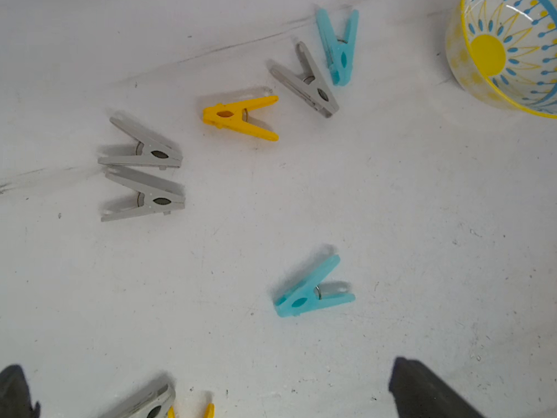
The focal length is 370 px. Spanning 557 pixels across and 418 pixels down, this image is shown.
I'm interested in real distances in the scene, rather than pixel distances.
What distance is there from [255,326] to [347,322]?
0.066 meters

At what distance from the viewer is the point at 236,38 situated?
0.871ft

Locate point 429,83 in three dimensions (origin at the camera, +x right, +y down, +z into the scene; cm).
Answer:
(11.4, -9.4, 31.5)

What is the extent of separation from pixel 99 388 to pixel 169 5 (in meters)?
0.250

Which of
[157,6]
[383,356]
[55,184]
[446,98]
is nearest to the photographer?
[55,184]

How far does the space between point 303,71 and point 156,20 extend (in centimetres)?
11.5

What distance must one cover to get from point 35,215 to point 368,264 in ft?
0.771

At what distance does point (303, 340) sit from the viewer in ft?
0.916

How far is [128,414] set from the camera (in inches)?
9.17

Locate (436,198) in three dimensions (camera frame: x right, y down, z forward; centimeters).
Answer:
(11.4, -1.0, 31.4)

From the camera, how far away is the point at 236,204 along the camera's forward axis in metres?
0.264

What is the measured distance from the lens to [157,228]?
24.6cm

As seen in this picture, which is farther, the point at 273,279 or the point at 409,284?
the point at 409,284

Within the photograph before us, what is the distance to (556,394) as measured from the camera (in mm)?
343

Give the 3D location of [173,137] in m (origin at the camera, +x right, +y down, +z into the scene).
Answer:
(-0.074, -0.047, 0.250)

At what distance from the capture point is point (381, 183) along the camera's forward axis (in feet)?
0.985

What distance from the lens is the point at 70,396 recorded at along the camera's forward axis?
0.227m

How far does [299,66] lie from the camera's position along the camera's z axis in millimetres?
281

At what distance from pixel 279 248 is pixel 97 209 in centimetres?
12.9

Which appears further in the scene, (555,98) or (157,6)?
(555,98)

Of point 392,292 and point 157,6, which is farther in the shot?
point 392,292

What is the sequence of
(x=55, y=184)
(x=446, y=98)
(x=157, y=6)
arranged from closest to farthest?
(x=55, y=184), (x=157, y=6), (x=446, y=98)

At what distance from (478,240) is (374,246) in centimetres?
8.4
